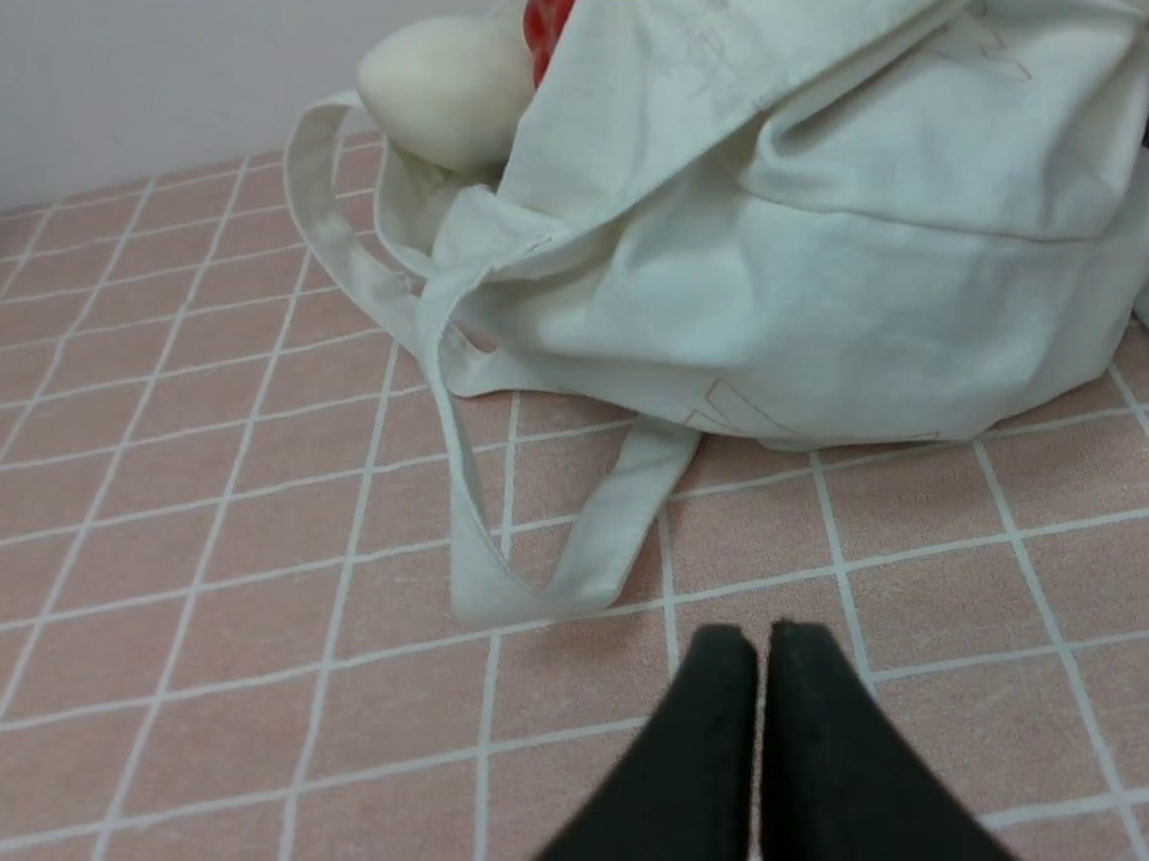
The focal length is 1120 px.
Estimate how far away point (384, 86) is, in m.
0.31
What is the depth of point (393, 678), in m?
0.29
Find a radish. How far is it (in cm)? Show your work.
Location: (445, 91)
Edge pixels: (435, 18), (460, 170)
Size in pixels = sqrt((460 - 435)^2 + (170 - 18)^2) = 154 px
True size ≈ 4.2 cm
Distance from the camera = focal length * true size / size in pixels = 1120 * 4.2 / 154 = 30.5 cm
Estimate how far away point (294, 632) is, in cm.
31.2
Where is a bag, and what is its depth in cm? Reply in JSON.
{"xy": [832, 251], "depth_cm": 25.4}
